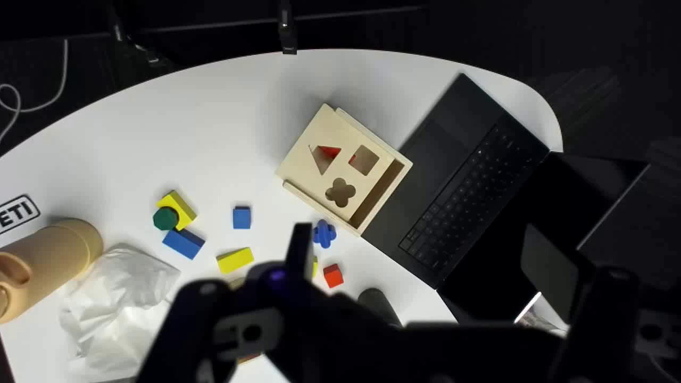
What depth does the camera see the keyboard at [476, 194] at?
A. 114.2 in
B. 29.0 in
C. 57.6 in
B. 29.0 in
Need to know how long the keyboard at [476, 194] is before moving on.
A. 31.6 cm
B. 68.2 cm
A. 31.6 cm
